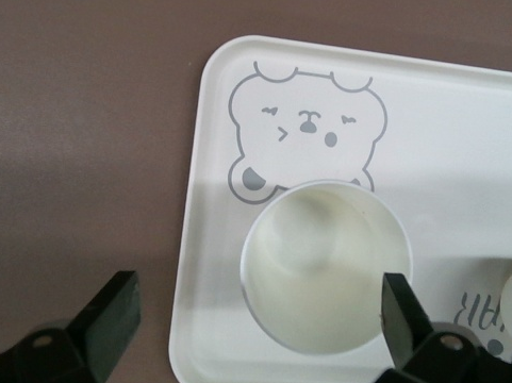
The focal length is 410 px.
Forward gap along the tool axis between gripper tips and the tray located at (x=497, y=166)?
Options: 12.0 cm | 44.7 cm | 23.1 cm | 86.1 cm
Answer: 12.0 cm
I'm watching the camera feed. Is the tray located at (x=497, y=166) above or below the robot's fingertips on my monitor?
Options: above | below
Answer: above
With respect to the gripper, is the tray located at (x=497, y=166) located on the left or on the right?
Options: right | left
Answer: right
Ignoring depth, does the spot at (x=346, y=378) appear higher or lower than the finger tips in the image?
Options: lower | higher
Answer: lower
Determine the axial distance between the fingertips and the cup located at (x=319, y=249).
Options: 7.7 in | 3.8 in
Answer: 3.8 in
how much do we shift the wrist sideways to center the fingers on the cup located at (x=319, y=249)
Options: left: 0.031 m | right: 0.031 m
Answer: right: 0.031 m
